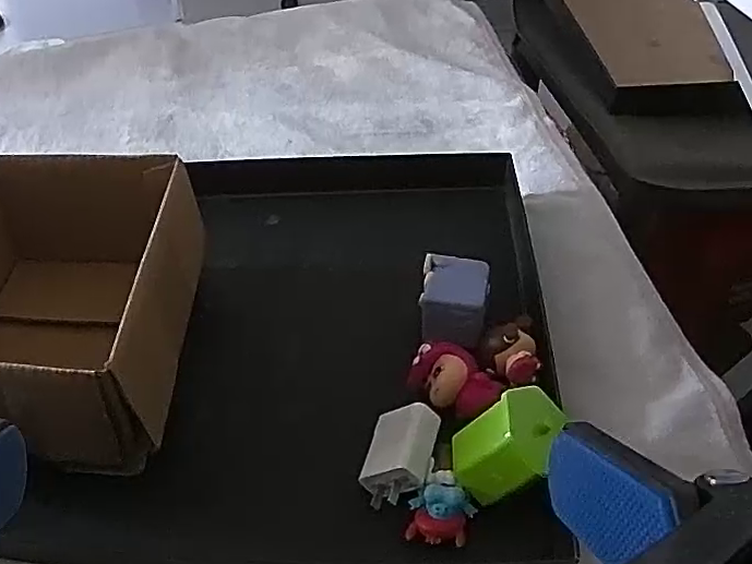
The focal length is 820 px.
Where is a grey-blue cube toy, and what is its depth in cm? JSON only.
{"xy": [455, 298], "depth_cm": 48.1}
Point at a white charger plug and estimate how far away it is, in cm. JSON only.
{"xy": [401, 451], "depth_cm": 41.7}
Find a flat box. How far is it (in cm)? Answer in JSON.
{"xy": [624, 25], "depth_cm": 81.4}
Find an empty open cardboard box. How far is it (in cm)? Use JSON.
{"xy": [46, 314], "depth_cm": 54.5}
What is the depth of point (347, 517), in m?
0.415
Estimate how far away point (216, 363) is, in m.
0.511
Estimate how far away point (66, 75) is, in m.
0.890
